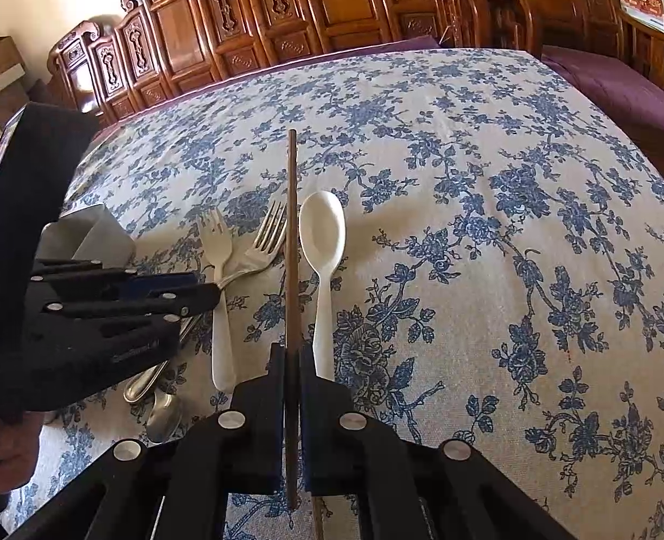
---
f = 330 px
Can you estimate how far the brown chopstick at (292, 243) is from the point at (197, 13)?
~56.7 in
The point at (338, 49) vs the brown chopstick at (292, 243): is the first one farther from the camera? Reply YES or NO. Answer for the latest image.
YES
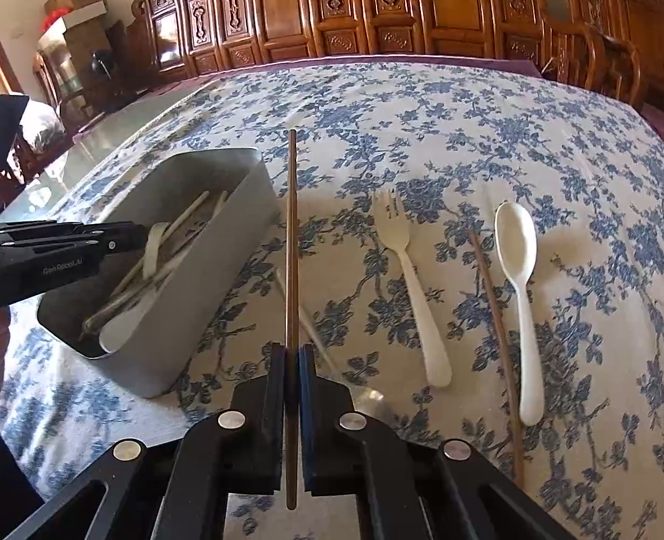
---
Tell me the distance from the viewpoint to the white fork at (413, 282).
~8.3 in
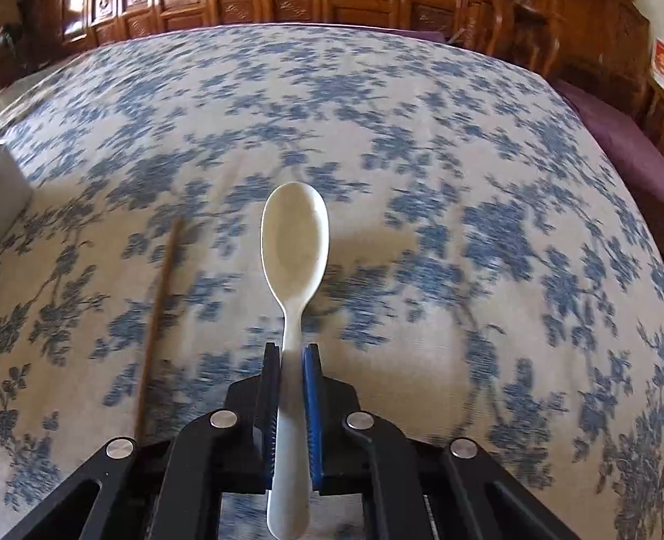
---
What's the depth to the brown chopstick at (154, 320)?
~5.4 in
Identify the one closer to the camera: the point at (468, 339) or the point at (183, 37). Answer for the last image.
the point at (468, 339)
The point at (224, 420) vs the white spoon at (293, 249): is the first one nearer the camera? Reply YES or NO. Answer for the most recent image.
YES
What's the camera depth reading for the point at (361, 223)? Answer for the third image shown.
~7.1 in
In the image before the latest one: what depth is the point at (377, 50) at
~42.8 in
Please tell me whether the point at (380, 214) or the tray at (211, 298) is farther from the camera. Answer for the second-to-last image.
the point at (380, 214)
